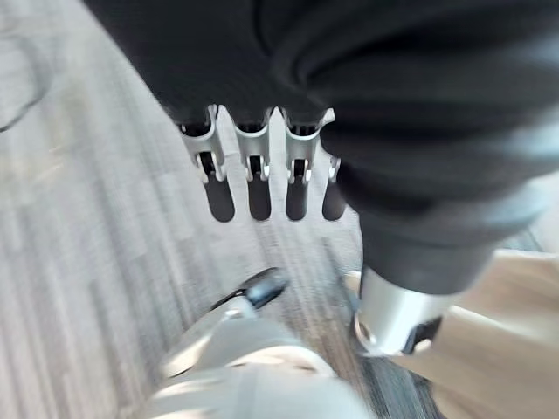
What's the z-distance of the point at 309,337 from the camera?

Estimated at 58.4 centimeters.

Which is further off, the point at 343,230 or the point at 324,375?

The point at 343,230.

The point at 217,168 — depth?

Estimated at 13.9 centimeters.

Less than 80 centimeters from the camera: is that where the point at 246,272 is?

Yes

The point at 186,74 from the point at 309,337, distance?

My estimate is 59.9 centimeters.

